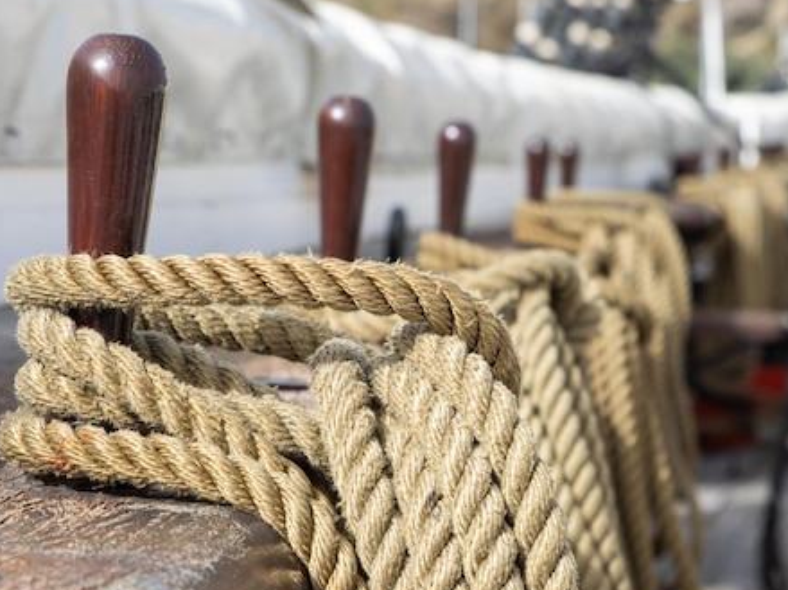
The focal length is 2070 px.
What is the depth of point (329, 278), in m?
1.098
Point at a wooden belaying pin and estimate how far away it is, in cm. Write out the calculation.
Position in the image: (113, 153)
Edges: (106, 336), (117, 34)
Size in the image = √((117 − 106)² + (336 − 34)²) = 302 px
True size ≈ 16.0 cm
Distance = focal length × true size / size in the image = 2070 × 16.0 / 302 = 109.7 cm
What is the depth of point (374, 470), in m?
1.089
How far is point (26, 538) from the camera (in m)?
1.062
